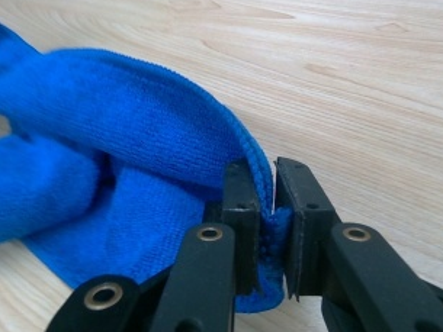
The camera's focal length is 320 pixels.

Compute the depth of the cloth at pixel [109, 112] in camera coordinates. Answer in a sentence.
The camera is 0.149 m from the cloth at pixel [109, 112].

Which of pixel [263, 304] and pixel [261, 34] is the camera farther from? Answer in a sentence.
The more distant is pixel [261, 34].

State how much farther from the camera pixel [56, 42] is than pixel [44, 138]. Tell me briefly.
0.136 m, approximately.

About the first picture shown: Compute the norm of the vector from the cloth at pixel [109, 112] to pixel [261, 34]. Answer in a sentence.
I'd say 0.150 m.

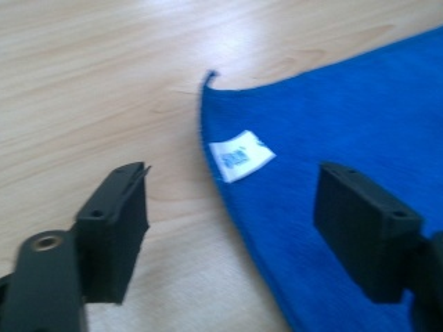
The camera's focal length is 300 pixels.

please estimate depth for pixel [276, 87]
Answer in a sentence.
It's roughly 0.192 m from the lens.

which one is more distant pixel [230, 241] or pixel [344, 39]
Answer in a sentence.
That's pixel [344, 39].

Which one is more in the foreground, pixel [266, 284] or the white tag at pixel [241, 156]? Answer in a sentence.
The nearer one is pixel [266, 284].

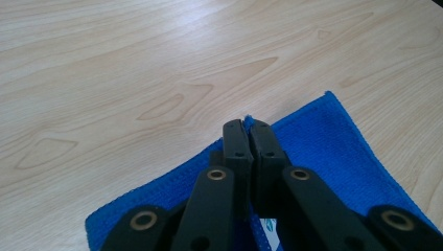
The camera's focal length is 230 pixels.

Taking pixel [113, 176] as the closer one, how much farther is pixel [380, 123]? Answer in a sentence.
Pixel [380, 123] is 0.062 m farther back.

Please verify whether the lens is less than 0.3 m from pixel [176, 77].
Yes.

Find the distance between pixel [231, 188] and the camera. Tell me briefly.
Estimated at 0.065 m.

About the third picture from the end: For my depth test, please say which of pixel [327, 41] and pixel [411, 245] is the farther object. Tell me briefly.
Farther: pixel [327, 41]

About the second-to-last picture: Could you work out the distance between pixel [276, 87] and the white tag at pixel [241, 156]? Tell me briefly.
About 0.061 m apart.

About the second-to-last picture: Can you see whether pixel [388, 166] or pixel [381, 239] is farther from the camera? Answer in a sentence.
Pixel [388, 166], it's more distant.

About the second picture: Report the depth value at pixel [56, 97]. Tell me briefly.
About 0.175 m.

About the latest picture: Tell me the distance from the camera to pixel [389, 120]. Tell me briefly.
About 0.198 m.

